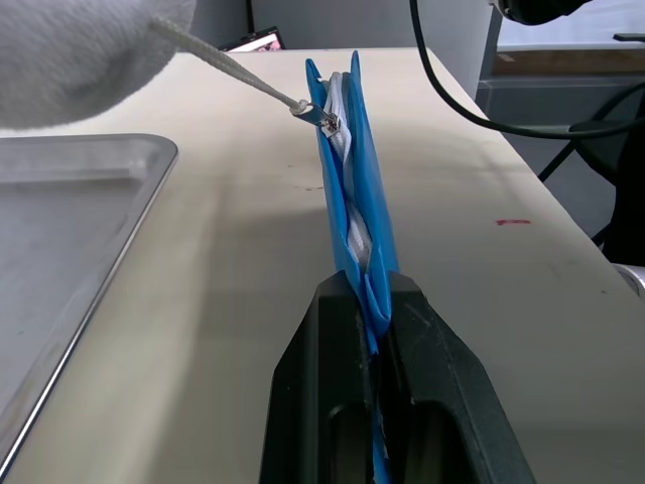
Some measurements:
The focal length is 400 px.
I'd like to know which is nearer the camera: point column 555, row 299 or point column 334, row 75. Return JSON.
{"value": "point column 334, row 75"}

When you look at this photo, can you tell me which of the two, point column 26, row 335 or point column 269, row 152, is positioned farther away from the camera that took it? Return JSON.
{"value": "point column 269, row 152"}

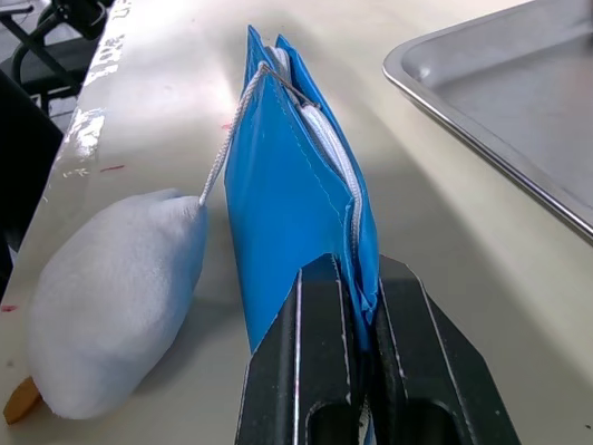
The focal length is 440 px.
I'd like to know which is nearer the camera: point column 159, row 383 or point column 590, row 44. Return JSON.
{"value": "point column 159, row 383"}

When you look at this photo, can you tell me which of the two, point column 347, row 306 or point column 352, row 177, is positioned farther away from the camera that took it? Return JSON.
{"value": "point column 352, row 177"}

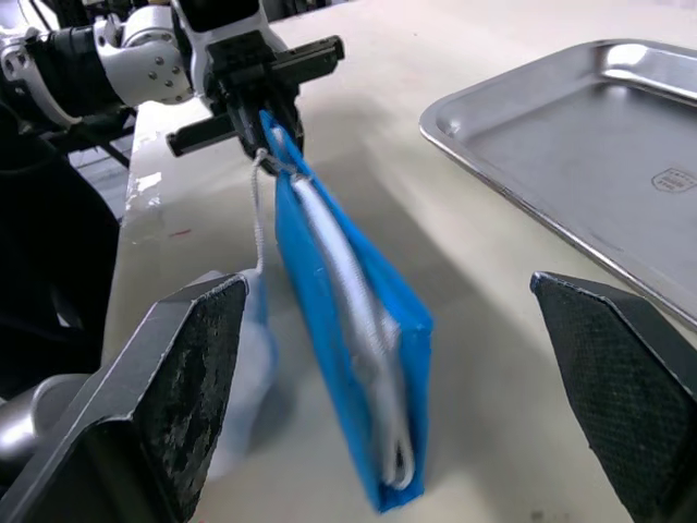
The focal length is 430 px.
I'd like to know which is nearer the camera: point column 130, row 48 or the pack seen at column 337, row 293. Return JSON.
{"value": "pack seen at column 337, row 293"}

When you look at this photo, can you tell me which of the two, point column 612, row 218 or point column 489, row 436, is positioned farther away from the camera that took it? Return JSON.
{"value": "point column 612, row 218"}

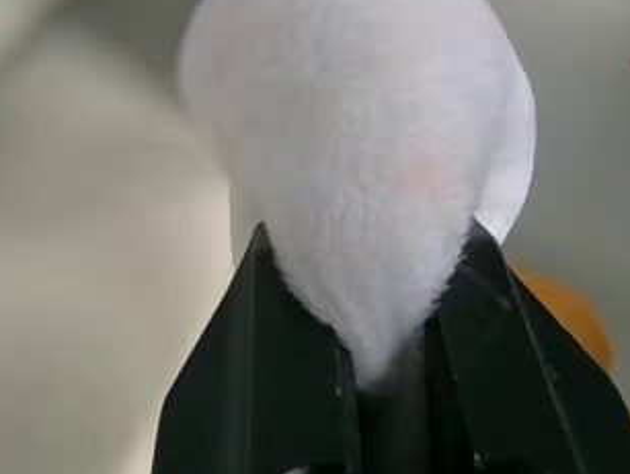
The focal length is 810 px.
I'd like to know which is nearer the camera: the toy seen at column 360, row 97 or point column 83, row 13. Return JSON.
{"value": "toy seen at column 360, row 97"}

